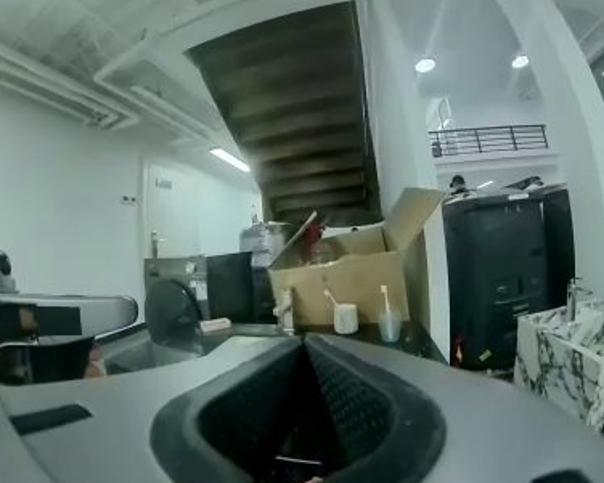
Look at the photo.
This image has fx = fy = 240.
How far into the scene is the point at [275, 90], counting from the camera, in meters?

1.90 m

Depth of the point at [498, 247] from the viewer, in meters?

1.03 m

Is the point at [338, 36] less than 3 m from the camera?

Yes

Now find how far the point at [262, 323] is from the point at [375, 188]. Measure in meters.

1.96 m

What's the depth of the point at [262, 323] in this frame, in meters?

2.12 m

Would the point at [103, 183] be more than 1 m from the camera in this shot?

Yes

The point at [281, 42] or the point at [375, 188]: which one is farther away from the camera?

The point at [375, 188]

